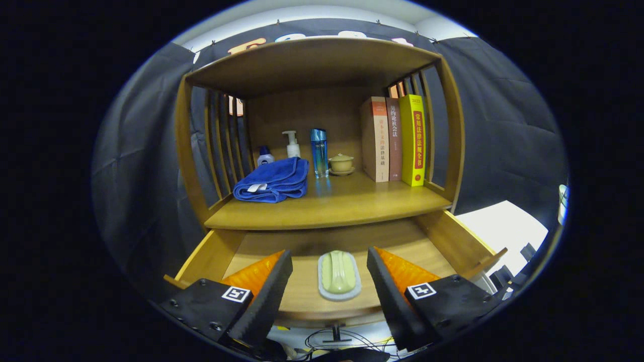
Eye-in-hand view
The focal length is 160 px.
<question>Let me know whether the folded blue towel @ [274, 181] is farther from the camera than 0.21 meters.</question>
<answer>yes</answer>
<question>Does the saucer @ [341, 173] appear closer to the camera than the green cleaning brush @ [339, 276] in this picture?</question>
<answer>no</answer>
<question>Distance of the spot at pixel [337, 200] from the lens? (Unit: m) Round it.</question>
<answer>0.37 meters</answer>
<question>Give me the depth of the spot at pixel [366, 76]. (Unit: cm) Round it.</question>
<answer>39 centimeters</answer>
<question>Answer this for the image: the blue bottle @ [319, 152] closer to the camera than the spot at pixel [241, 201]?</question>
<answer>no</answer>
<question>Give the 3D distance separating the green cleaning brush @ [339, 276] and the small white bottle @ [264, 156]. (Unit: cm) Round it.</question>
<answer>49 centimeters</answer>
